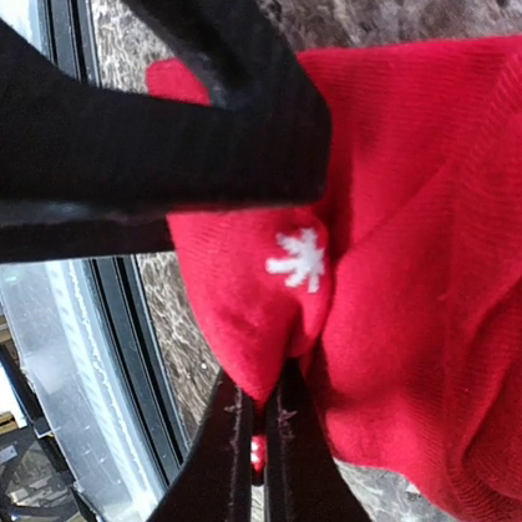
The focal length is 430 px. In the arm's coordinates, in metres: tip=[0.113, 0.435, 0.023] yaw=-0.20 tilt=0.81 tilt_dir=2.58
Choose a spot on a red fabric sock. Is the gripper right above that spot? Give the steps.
Red fabric sock: at (477, 329)
Where the gripper would land: (281, 364)
Gap right in the image: about 0.037 m
Gap up in the image: about 0.026 m
Image right, in the arm's axes = (cos(yaw), sin(yaw)) = (cos(-0.20), sin(-0.20)) = (0.980, -0.199)
Image up, in the arm's axes = (-sin(yaw), cos(yaw)) = (0.199, 0.980)
Move = gap right * image right + gap up * image up = 0.037 * (0.980, -0.199) + 0.026 * (0.199, 0.980) = (0.041, 0.018) m
Target = tip + move = (0.113, 0.435) + (0.041, 0.018) = (0.154, 0.453) m
Length of the move = sqrt(0.041^2 + 0.018^2) = 0.045 m
Lined up (within 0.02 m)? 0.045 >= 0.02, so no
